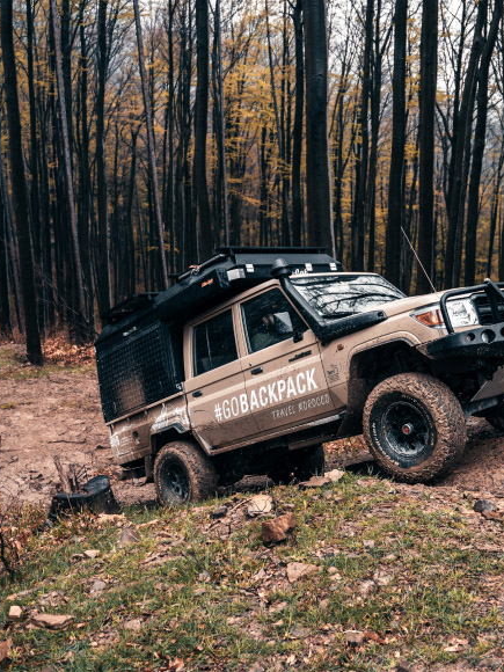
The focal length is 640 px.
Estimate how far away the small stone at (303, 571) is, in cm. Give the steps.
Opposite edges: (287, 578), (315, 565)
Actual size ≈ 20.2 cm
Size in the image = √((315 − 287)² + (578 − 565)²) = 31 px
Depth = focal length × actual size ÷ size in the image = 640 × 20.2 ÷ 31 = 417.0 cm
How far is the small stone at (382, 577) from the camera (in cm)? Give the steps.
Opposite edges: (373, 577), (393, 577)
Actual size ≈ 12.5 cm
Size in the image = 393 − 373 = 20 px
Depth = focal length × actual size ÷ size in the image = 640 × 12.5 ÷ 20 = 400.0 cm
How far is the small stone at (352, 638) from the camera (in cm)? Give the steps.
Opposite edges: (343, 637), (364, 637)
Actual size ≈ 10.9 cm
Size in the image = 364 − 343 = 21 px
Depth = focal length × actual size ÷ size in the image = 640 × 10.9 ÷ 21 = 332.2 cm
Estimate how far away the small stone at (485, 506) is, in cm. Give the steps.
Opposite edges: (473, 506), (497, 505)
Actual size ≈ 18.0 cm
Size in the image = √((497 − 473)² + (506 − 505)²) = 24 px
Depth = focal length × actual size ÷ size in the image = 640 × 18.0 ÷ 24 = 480.0 cm
